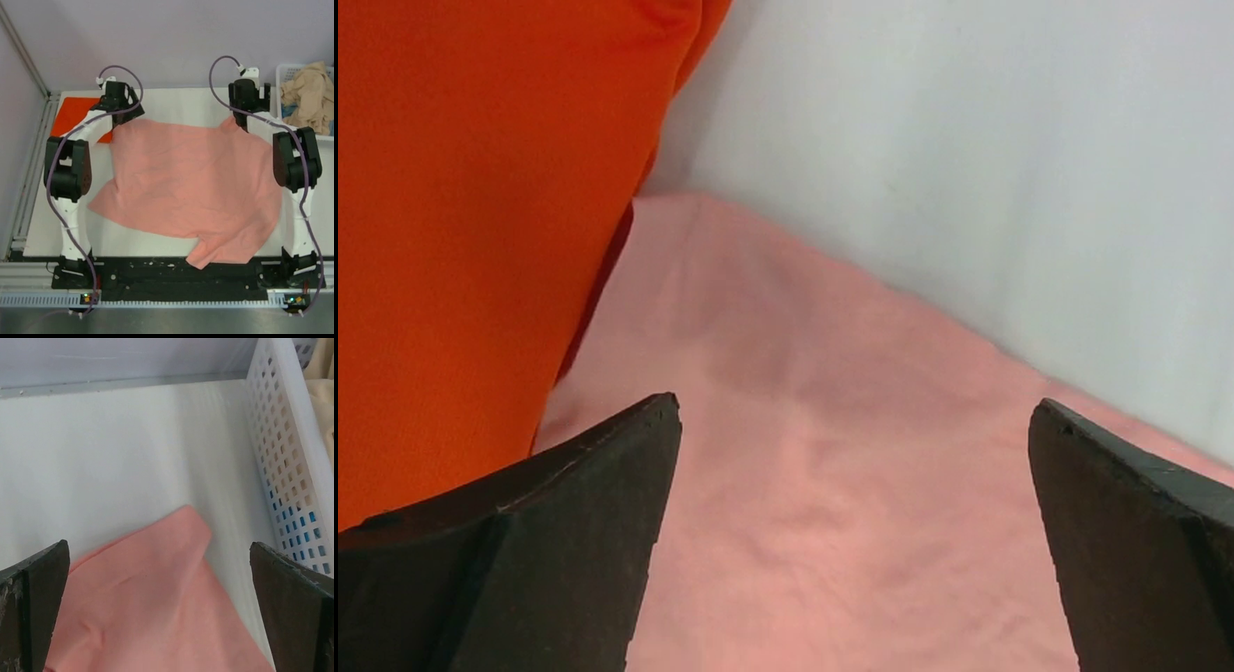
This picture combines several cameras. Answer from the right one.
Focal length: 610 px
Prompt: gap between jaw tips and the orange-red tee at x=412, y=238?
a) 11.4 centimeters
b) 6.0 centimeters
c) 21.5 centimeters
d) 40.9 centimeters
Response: a

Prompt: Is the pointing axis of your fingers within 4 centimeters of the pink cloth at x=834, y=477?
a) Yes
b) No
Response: b

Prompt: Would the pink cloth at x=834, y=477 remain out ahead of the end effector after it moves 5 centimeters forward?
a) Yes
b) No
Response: b

